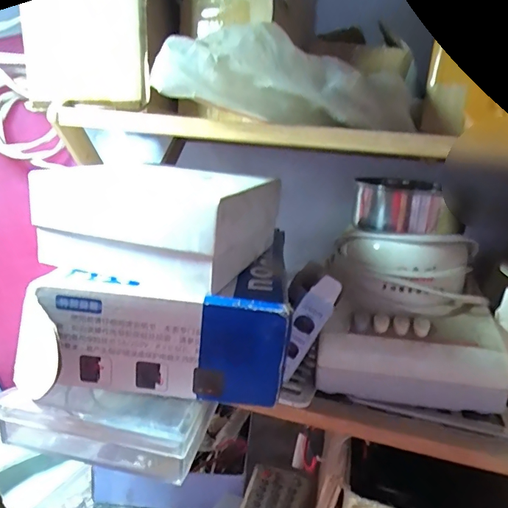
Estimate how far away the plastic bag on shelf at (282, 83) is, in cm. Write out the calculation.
Edges: (155, 58), (415, 125)
True span ≈ 16.8 cm
Span in pixels = sqrt((415 - 155)^2 + (125 - 58)^2) = 268 px
Focal length ≈ 420 px
Depth = focal length * true span / span in pixels = 420 * 16.8 / 268 = 26.3 cm
